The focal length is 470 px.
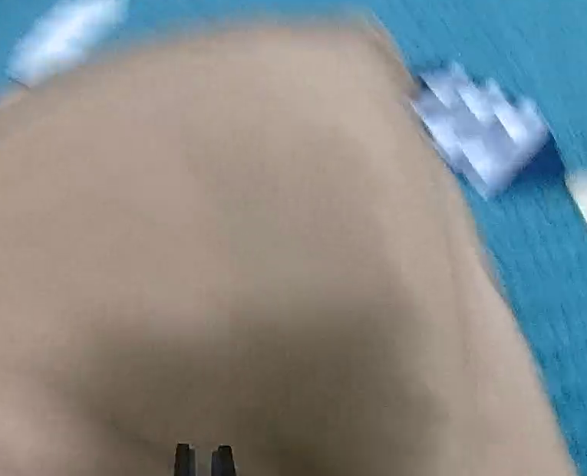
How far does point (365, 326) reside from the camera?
135mm

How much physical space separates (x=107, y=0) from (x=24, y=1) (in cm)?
12.5

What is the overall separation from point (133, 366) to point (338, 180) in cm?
8.8

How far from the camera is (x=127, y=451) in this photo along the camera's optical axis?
5.03 inches

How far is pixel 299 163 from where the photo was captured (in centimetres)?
15.5

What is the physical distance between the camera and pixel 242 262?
14.6 cm

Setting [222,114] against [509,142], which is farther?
[509,142]

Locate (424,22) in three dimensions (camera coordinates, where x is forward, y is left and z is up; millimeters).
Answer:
(240, -77, 122)

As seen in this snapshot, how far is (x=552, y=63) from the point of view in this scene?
0.214 metres

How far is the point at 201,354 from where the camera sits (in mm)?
137

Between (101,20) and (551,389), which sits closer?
(551,389)

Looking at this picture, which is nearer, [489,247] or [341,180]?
[341,180]

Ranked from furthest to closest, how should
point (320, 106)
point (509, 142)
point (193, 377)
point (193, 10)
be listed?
1. point (193, 10)
2. point (509, 142)
3. point (320, 106)
4. point (193, 377)

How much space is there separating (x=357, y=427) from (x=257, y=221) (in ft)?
0.227

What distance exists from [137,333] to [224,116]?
0.081m

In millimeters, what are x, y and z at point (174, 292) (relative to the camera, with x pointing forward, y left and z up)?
(145, 37, -17)

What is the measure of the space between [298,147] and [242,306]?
56 mm

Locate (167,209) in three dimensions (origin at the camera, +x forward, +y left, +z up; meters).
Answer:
(0.155, 0.042, 0.010)

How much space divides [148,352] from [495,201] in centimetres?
14.9

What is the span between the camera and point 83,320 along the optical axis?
0.144m

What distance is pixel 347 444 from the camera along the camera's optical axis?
0.402ft

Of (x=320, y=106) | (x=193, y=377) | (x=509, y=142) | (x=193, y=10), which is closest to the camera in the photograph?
(x=193, y=377)

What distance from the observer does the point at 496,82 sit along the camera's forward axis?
21.4 cm
